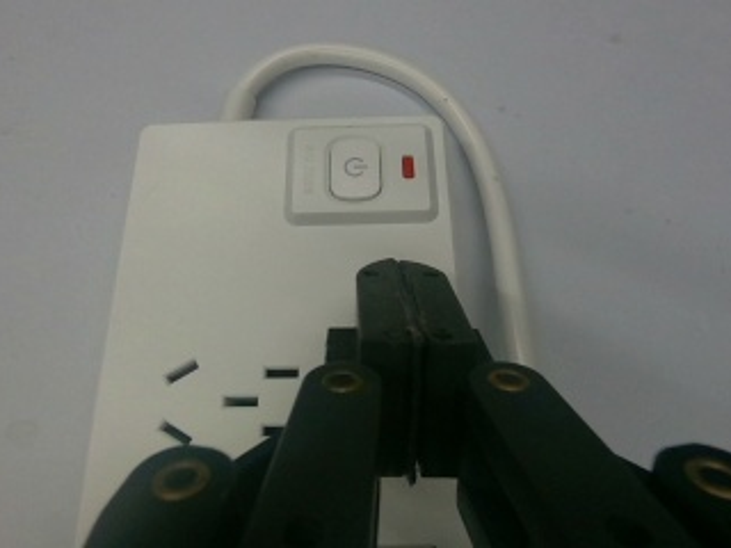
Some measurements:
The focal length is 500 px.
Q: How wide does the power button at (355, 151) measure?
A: Around 1.3 centimetres across.
